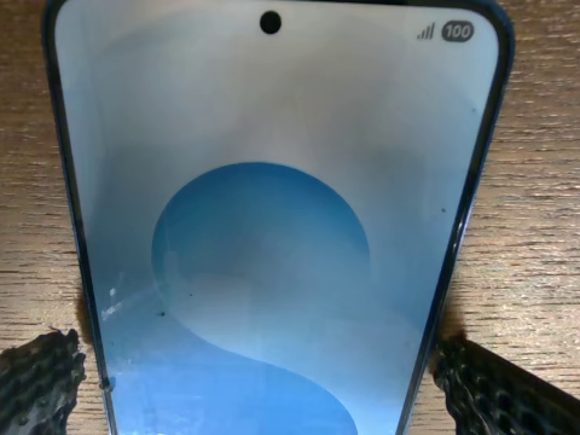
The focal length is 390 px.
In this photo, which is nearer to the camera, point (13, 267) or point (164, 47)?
point (164, 47)

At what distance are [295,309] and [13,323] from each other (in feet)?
0.241

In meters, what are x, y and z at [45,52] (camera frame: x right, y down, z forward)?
(-0.045, -0.031, 0.070)

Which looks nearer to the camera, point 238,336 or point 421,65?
point 421,65

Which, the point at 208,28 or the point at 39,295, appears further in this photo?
the point at 39,295

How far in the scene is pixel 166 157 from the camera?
2.91 inches

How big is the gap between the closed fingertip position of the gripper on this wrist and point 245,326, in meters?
0.011

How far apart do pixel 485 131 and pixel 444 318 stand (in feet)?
0.145

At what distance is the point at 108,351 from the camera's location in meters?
0.093

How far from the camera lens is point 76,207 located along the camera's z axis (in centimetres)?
7.9

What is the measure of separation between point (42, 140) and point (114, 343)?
49 millimetres

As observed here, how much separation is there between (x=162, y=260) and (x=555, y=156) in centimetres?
8.2

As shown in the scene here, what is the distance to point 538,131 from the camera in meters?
0.077

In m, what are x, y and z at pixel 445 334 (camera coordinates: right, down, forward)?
(0.037, 0.028, 0.096)

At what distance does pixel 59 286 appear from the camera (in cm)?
9.2

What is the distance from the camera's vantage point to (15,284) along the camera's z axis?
0.302 feet

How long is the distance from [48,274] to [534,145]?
0.359 ft

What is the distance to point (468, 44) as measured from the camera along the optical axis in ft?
0.222

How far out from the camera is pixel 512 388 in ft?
0.250

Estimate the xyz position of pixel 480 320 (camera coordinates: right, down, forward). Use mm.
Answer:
(45, 24, 95)

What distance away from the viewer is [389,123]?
0.072 m

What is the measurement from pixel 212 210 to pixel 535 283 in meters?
0.073

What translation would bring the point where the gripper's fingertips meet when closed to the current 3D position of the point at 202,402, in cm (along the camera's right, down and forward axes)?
(-1.6, 1.4, 0.4)

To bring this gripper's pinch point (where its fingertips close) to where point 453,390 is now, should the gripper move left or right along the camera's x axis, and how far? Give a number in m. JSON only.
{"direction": "right", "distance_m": 0.046}
